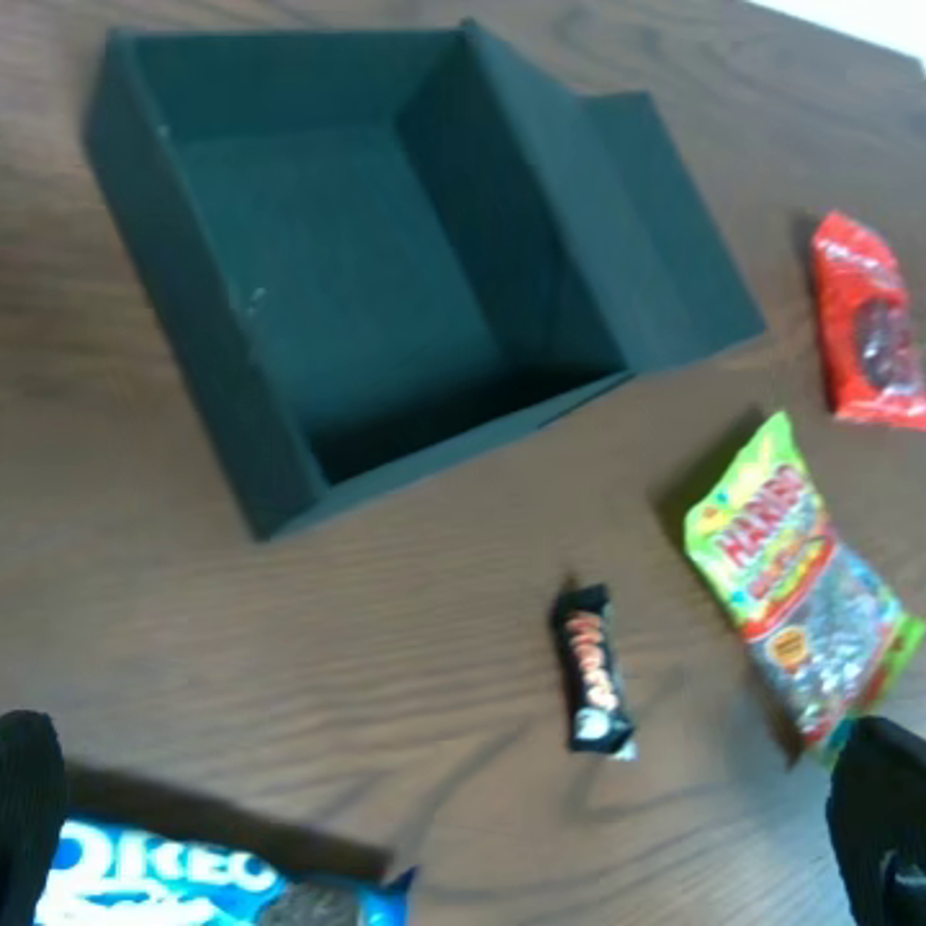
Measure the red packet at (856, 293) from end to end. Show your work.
Physical size ≈ 17.0 cm
Edge pixels: (838, 215), (886, 423)
Apparent size = √((886 - 838)² + (423 - 215)²) = 213 px
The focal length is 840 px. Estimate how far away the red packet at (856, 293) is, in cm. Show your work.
Distance = focal length × physical size / apparent size = 840 × 17.0 / 213 = 67.0 cm
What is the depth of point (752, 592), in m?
0.48
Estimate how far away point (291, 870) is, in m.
0.33
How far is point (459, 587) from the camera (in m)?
0.41
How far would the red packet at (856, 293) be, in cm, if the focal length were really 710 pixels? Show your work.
Distance = focal length × physical size / apparent size = 710 × 17.0 / 213 = 56.7 cm
